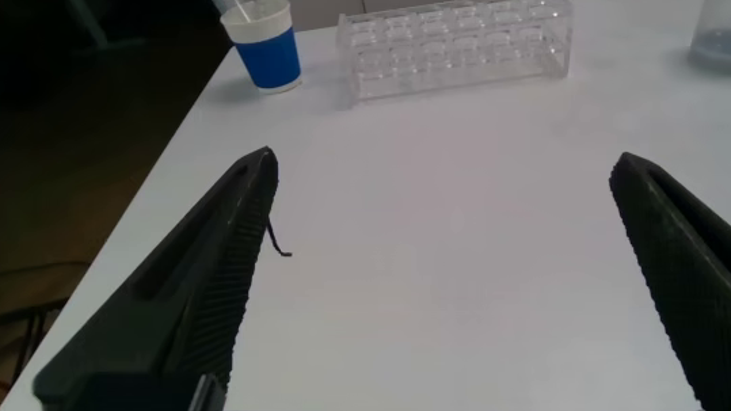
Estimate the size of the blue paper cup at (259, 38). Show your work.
True size ≈ 10.2 cm
Edge pixels: (253, 1), (269, 92)
Size in the image = sqrt((269 - 253)^2 + (92 - 1)^2) = 92 px
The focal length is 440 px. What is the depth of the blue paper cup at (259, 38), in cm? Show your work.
Distance = focal length * true size / size in the image = 440 * 10.2 / 92 = 48.8 cm
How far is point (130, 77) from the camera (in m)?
2.630
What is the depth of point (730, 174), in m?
0.330
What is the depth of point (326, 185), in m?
0.385
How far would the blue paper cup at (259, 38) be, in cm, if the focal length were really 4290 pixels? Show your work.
Distance = focal length * true size / size in the image = 4290 * 10.2 / 92 = 475.6 cm
